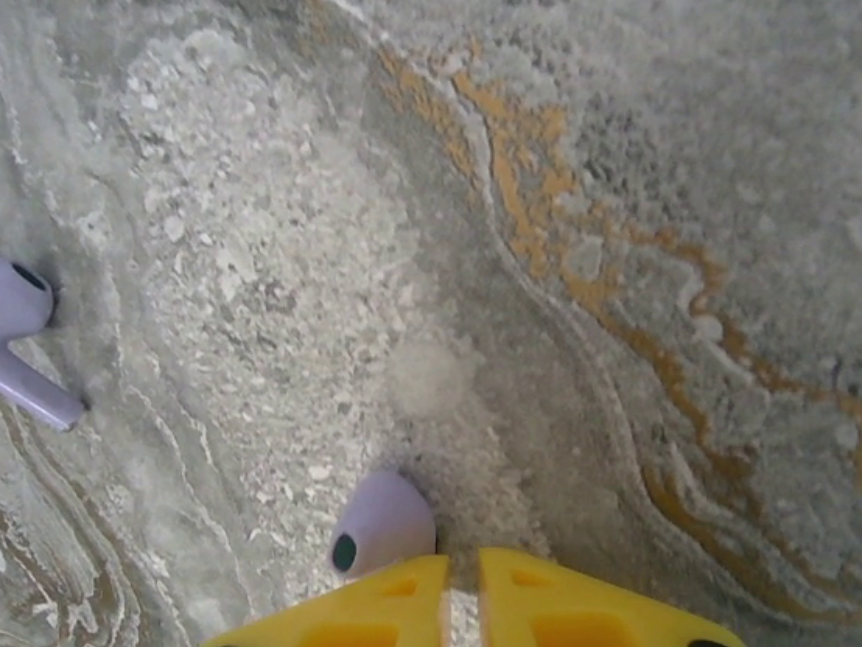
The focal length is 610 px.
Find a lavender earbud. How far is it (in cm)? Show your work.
Position in the image: (386, 526)
Edges: (334, 535), (427, 504)
Size in pixels = √((427 − 334)² + (535 − 504)²) = 98 px
Physical size ≈ 1.5 cm
Depth = focal length × physical size ÷ size in pixels = 610 × 1.5 ÷ 98 = 9.3 cm
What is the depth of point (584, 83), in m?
0.070
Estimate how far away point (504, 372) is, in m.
0.084
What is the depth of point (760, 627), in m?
0.081
